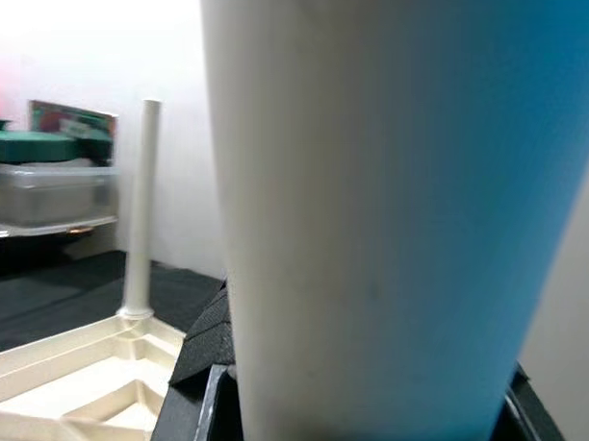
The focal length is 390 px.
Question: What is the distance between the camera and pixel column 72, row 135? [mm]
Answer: 990 millimeters

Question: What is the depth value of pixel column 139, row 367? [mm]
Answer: 535 millimeters

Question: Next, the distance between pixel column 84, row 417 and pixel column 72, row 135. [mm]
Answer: 790 millimeters

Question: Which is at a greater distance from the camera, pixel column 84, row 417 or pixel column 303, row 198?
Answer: Pixel column 84, row 417

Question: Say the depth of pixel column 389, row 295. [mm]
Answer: 46 millimeters

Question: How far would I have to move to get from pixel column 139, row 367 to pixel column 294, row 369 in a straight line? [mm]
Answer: 557 millimeters

